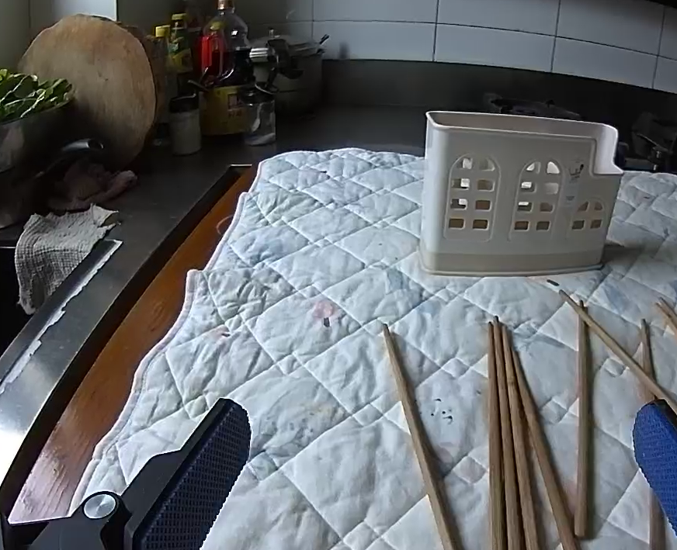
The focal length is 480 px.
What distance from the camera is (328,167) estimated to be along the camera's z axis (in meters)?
0.732

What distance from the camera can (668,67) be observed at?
1.076 metres

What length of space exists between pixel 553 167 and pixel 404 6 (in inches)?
37.88

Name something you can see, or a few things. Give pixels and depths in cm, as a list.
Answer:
- white quilted cloth [321,357]: 36.7 cm
- round cutting board [92,77]: 72.3 cm
- cream slotted utensil holder [519,195]: 40.9 cm

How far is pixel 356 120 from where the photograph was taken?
42.90 inches

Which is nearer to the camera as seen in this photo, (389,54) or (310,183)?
(310,183)

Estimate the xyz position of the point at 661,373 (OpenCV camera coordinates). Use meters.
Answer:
(0.253, 0.082, 0.314)

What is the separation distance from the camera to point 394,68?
1199 millimetres

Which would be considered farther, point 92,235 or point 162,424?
point 92,235

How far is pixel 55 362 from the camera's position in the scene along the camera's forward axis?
39.6 centimetres

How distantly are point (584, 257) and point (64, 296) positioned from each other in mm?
576

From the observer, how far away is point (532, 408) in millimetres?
297

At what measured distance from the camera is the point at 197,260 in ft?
1.713

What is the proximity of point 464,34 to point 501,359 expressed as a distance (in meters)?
1.098

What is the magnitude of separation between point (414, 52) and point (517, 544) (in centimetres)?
124.0

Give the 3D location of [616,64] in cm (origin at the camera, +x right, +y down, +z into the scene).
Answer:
(77.1, -61.8, 110.9)

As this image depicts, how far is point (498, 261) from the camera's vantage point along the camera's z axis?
0.445m

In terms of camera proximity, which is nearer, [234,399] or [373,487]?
[373,487]
